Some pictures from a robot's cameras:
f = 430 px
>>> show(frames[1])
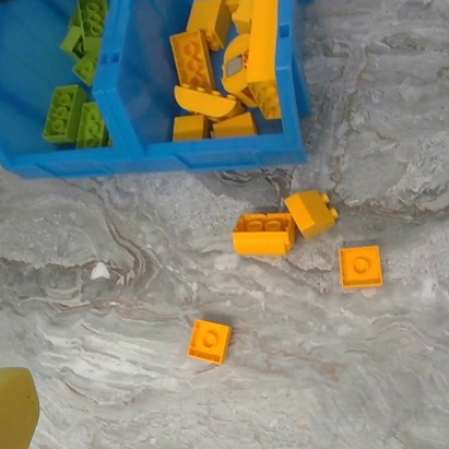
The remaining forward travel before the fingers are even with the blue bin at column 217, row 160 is 11.5 inches.
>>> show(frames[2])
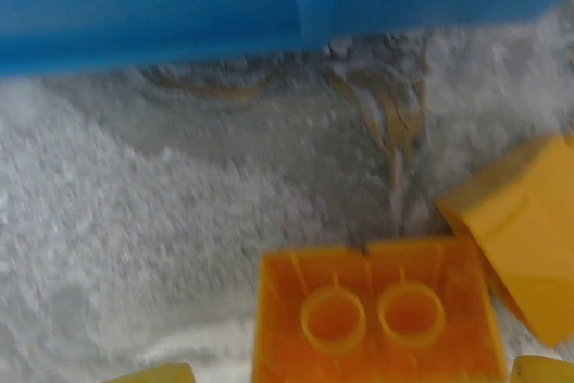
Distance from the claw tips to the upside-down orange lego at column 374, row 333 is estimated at 0.6 inches.
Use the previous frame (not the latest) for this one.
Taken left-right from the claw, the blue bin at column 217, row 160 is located 0.8 inches left.
